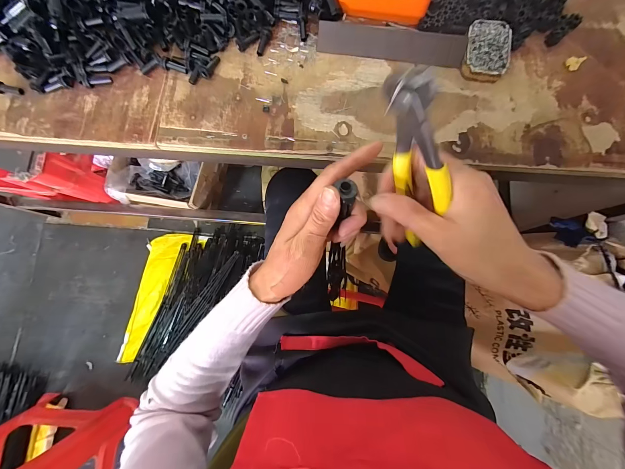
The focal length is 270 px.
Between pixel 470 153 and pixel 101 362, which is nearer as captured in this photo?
pixel 470 153

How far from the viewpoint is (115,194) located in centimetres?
90.5

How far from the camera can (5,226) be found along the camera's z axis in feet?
3.684

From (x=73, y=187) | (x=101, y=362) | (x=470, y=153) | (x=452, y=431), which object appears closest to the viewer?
(x=452, y=431)

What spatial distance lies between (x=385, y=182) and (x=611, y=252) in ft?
2.102

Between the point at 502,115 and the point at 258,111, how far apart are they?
1.181 feet

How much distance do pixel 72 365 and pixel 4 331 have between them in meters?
0.285

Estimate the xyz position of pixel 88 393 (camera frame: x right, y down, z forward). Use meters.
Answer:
(-0.841, 0.598, 1.031)

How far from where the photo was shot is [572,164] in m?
0.380

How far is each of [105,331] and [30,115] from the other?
36.54 inches

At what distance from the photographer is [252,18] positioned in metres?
0.418

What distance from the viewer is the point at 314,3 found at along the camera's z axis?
1.343 ft

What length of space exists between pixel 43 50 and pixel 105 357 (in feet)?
3.470

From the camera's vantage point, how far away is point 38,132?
40.9 centimetres

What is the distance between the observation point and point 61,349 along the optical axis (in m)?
1.039

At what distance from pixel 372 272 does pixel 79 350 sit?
115.9cm

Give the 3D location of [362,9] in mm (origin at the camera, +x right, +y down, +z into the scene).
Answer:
(77, -348, 424)

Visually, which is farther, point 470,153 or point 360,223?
point 470,153

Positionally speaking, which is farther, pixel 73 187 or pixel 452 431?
pixel 73 187

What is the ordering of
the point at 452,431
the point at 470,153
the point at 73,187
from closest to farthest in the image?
the point at 452,431 < the point at 470,153 < the point at 73,187

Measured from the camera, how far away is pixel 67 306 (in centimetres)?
106.5

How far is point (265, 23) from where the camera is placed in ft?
1.376

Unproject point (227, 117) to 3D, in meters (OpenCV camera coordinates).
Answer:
(-0.127, -0.175, 0.412)
